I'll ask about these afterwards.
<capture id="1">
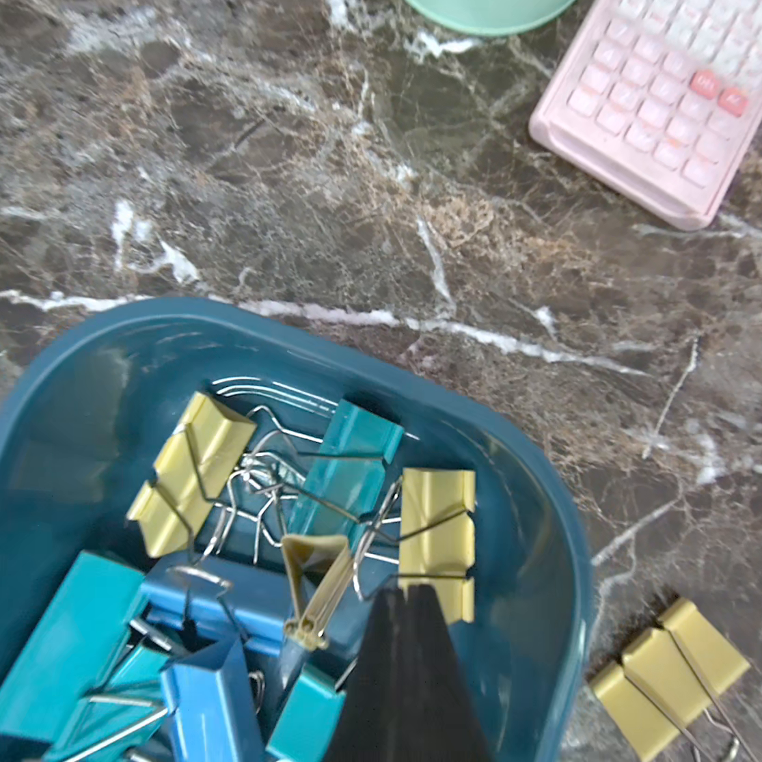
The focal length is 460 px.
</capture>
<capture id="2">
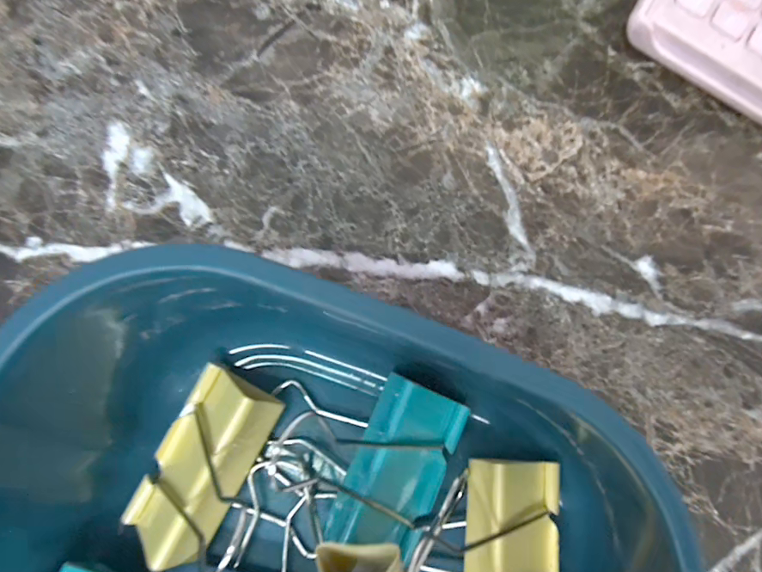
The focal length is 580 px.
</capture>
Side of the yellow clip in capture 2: left.
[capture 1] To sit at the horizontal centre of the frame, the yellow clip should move right.
